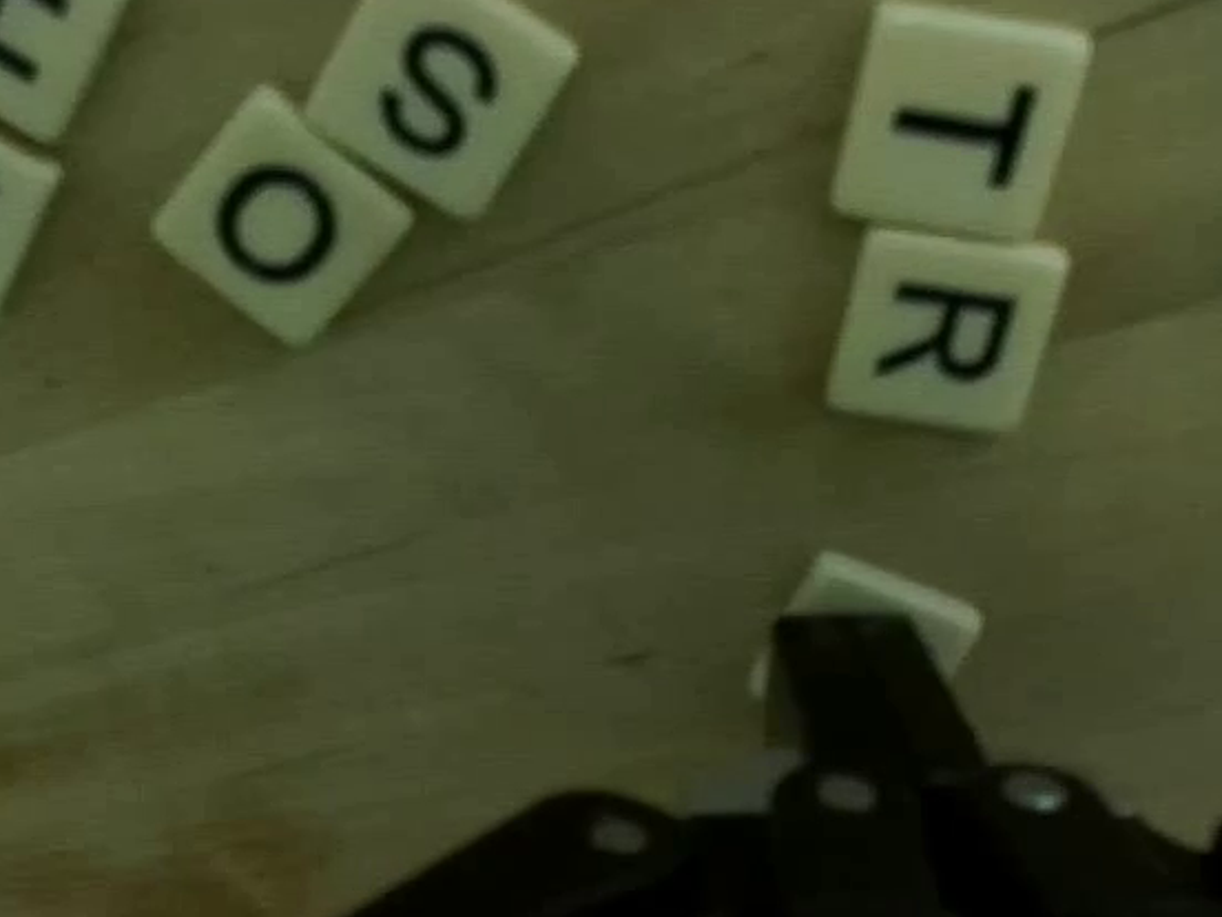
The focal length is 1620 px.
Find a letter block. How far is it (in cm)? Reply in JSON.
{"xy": [948, 302], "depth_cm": 15.0}
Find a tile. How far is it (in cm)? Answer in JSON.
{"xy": [448, 69], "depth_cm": 14.3}
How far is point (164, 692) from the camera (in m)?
0.187
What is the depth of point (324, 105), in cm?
14.6
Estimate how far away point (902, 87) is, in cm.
14.0
